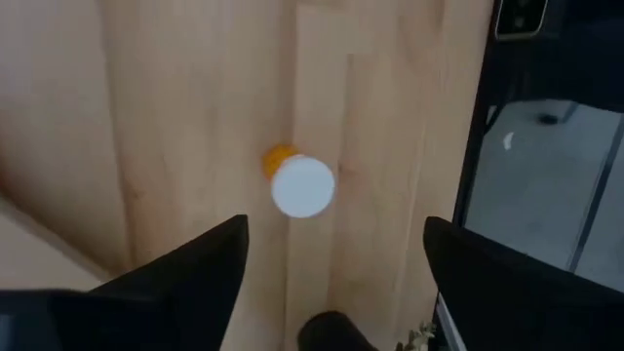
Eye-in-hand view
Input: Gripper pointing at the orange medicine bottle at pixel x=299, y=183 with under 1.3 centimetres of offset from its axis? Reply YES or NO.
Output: NO
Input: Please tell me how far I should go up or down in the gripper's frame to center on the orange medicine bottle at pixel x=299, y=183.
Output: down 2.4 centimetres
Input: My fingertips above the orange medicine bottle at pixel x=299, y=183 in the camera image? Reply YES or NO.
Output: NO
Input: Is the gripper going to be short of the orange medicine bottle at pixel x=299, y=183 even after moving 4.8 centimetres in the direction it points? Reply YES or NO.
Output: YES
